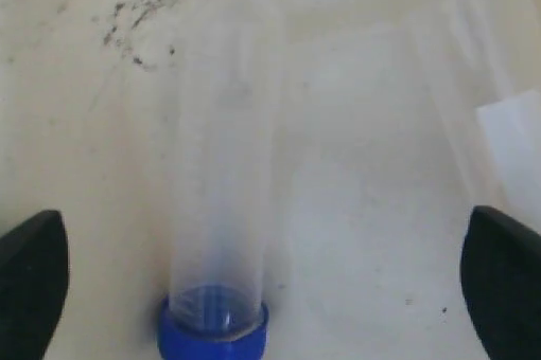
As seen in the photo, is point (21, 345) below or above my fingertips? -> In the photo, point (21, 345) is below the fingertips.
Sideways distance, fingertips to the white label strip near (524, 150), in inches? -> About 2.8 in to the right, I think.
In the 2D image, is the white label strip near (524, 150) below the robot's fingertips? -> No.
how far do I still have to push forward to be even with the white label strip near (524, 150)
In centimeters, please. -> 3.0 cm along the approach axis.
